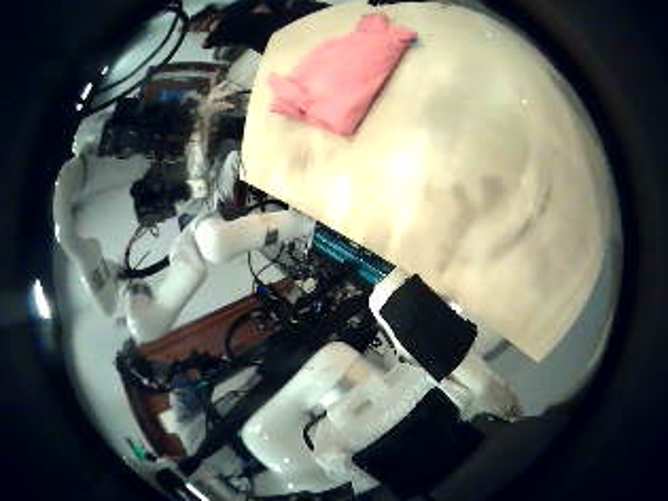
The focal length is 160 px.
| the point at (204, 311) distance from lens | 121.5 cm |
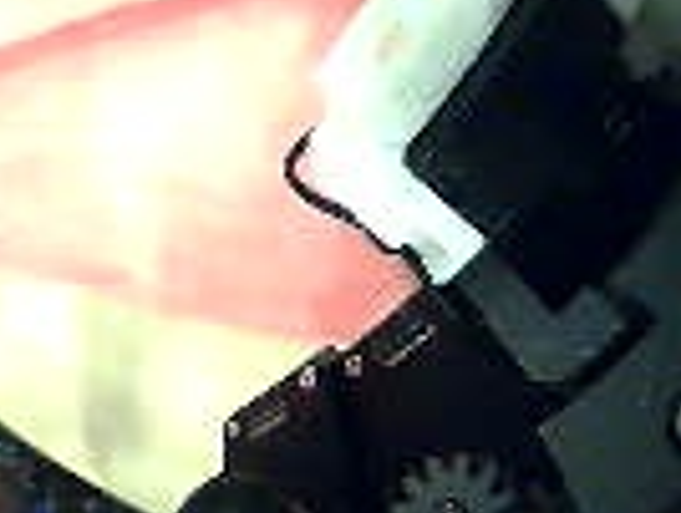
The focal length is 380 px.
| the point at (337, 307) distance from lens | 24.1 cm |
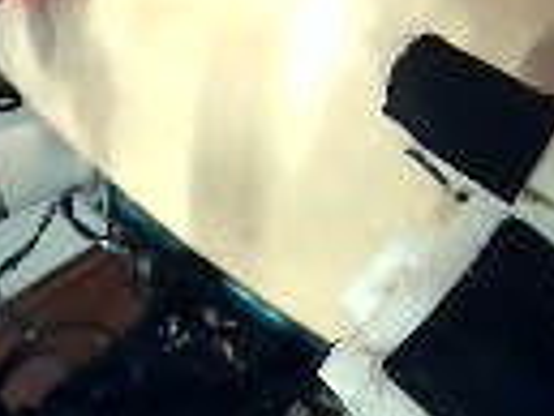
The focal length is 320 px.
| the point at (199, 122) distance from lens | 18.0 cm |
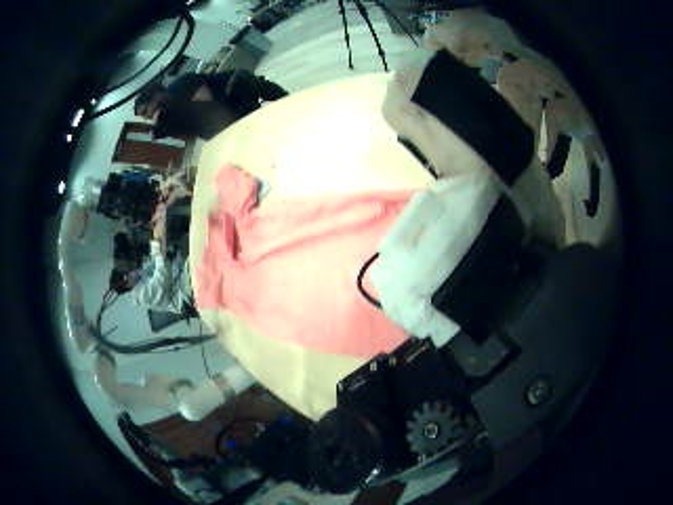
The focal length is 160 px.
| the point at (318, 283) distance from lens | 22.9 cm |
